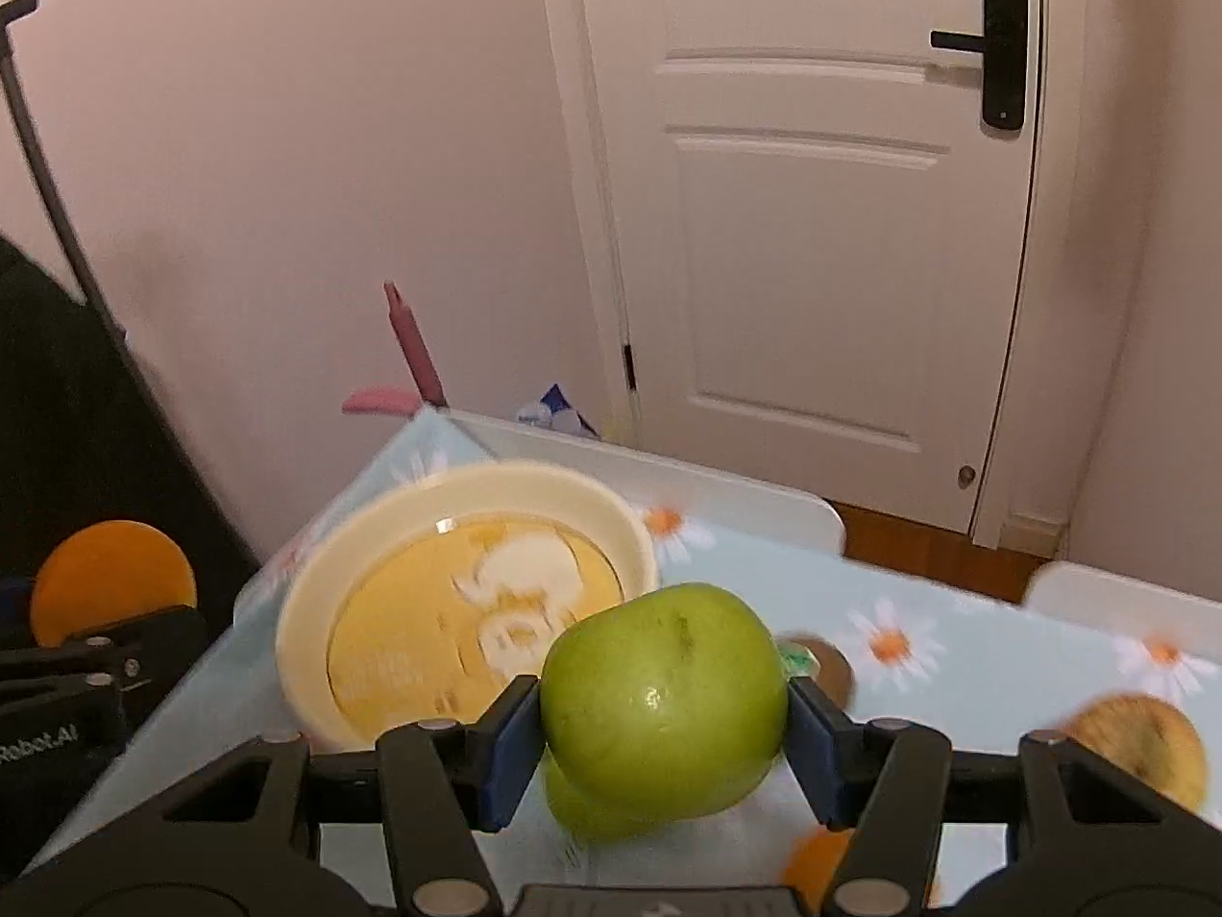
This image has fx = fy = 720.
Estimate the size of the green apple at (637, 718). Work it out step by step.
Real span ≈ 4.4 cm
Edge pixels: (551, 749), (782, 667)
Span in pixels = √((782 − 551)² + (749 − 667)²) = 245 px
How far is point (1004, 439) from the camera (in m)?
1.205
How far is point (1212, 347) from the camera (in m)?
0.516
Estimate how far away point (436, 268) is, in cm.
101.5
